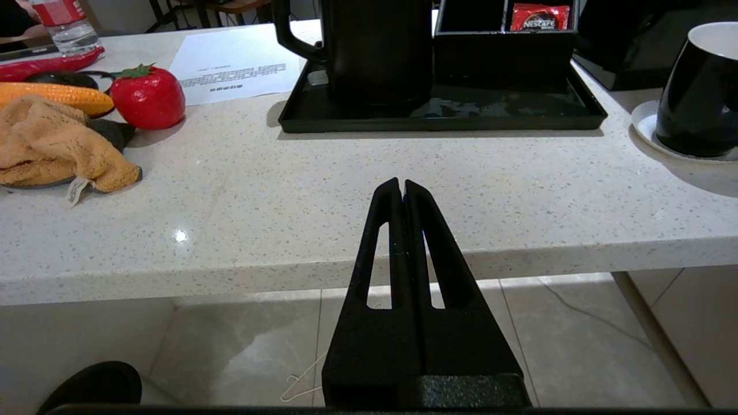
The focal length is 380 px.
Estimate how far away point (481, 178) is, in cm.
35.5
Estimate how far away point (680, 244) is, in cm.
29.0
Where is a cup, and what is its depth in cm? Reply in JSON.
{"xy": [695, 91], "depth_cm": 31.8}
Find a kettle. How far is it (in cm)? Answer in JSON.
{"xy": [374, 52], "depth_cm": 41.3}
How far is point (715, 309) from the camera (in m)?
0.82
